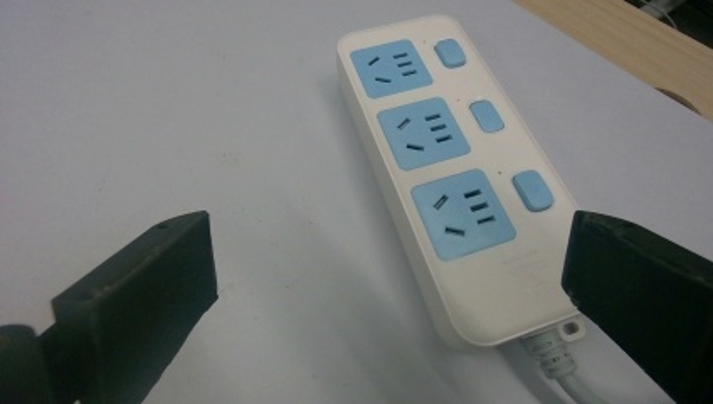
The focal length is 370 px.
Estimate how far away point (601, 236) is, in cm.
8.0
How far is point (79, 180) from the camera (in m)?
0.189
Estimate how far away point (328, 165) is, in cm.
19.4
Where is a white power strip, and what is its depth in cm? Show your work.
Location: (481, 204)
Edge pixels: (392, 214), (543, 155)
Size in pixels = √((543 - 392)² + (214 - 155)²) = 162 px
Actual size ≈ 7.2 cm
Distance = focal length × actual size / size in pixels = 370 × 7.2 / 162 = 16.4 cm
